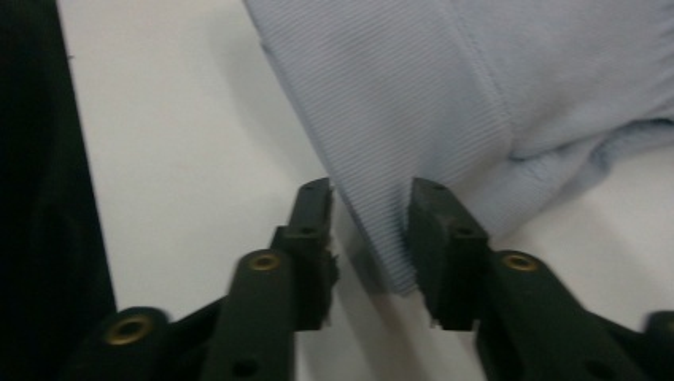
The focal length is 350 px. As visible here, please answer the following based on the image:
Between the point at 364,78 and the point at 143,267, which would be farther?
the point at 143,267

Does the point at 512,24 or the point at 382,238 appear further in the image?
the point at 512,24

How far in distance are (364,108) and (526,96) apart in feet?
0.20

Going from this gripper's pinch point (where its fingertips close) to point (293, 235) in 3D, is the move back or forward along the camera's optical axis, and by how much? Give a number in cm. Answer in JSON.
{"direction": "back", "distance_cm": 3.8}

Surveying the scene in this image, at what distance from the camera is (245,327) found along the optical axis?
0.180 feet

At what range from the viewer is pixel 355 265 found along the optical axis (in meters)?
0.12

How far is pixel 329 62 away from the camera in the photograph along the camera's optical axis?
10.0 cm

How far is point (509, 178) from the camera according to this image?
10.4 centimetres

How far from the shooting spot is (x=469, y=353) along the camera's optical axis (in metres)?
0.11

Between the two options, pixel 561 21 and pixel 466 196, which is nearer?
pixel 466 196

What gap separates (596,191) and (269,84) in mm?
135

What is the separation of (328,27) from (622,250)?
12.1 centimetres

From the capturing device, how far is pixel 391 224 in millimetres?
96

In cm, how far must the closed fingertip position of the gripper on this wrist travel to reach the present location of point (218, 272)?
5.6

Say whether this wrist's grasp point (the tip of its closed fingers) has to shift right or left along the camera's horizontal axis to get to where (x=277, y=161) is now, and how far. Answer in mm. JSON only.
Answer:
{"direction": "left", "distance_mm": 33}

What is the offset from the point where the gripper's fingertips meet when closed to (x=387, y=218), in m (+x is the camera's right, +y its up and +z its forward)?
(0.005, 0.001, -0.016)

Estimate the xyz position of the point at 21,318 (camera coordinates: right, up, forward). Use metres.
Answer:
(-0.113, -0.046, 0.123)

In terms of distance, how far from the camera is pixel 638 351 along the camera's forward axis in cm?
6.0

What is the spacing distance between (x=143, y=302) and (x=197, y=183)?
48 millimetres

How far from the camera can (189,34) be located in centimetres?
17.1

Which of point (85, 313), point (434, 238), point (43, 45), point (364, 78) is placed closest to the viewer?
point (434, 238)

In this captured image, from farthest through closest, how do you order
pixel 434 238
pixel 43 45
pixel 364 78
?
pixel 43 45 > pixel 364 78 > pixel 434 238

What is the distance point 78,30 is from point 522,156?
0.701 feet

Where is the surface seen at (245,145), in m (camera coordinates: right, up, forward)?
(-0.038, 0.019, 0.144)

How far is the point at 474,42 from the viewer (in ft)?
0.34

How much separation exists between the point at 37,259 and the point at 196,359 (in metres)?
0.11

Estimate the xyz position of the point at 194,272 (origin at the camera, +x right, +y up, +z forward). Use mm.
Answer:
(-51, -29, 124)
